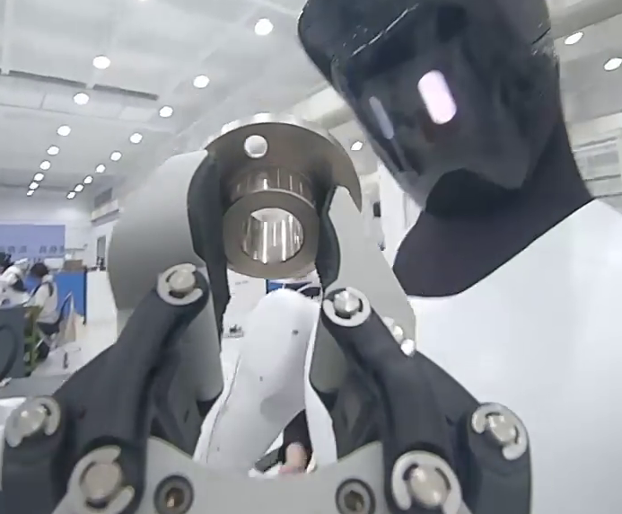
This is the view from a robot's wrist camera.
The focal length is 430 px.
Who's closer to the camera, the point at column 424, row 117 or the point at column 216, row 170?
the point at column 216, row 170
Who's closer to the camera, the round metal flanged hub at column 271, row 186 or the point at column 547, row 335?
the round metal flanged hub at column 271, row 186
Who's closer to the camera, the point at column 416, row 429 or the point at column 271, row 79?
the point at column 416, row 429
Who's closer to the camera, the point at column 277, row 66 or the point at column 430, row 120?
the point at column 430, row 120
